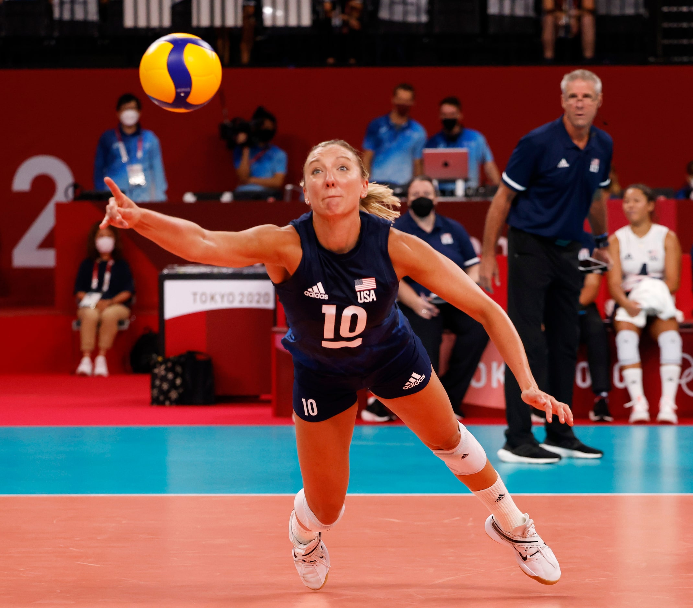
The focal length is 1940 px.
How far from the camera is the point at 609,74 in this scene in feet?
81.9

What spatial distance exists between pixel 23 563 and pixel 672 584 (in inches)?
103

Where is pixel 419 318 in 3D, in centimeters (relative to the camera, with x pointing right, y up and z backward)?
(56, -11, -1498)

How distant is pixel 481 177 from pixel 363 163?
17109 mm

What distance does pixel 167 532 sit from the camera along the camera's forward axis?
8875mm

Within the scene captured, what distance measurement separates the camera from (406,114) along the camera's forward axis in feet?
68.4

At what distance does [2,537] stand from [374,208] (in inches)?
96.2

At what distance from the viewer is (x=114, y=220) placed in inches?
220

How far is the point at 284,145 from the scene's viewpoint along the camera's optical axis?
25.3 m

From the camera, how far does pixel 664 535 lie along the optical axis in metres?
8.70

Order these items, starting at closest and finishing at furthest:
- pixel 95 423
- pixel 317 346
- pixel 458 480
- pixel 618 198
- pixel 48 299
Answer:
pixel 317 346, pixel 458 480, pixel 95 423, pixel 618 198, pixel 48 299

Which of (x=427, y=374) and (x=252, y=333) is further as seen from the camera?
(x=252, y=333)

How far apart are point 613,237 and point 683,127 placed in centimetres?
963

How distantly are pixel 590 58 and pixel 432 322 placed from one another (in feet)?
36.3

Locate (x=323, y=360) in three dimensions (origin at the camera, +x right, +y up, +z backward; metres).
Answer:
(-0.08, -0.21, -7.01)

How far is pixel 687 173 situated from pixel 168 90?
40.7ft

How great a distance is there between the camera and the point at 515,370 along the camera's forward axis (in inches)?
263

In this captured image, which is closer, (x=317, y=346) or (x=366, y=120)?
(x=317, y=346)

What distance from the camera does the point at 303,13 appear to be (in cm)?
2581

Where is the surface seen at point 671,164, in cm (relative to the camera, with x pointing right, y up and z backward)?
(426, 183, -2541)

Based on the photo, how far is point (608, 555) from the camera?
26.5 feet

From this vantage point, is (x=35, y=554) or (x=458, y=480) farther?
(x=458, y=480)

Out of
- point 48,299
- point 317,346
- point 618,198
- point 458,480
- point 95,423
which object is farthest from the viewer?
point 48,299
